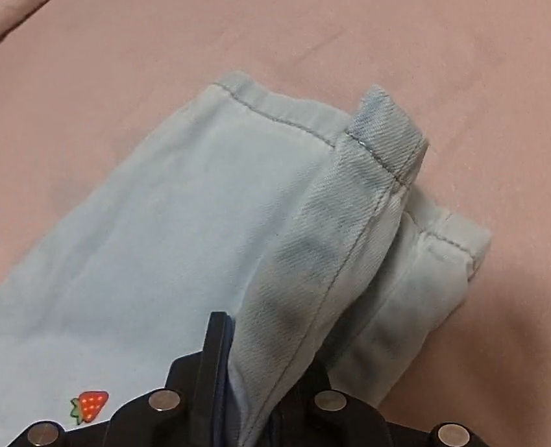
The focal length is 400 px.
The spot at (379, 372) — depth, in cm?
Roughly 10.8 cm.

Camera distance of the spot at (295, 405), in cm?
Roughly 7.8 cm.

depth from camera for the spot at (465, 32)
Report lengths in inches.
Roughly 6.5 in.

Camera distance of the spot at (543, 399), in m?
Roughly 0.090 m.

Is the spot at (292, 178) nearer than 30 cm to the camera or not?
Yes.

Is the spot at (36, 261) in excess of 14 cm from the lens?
Yes.

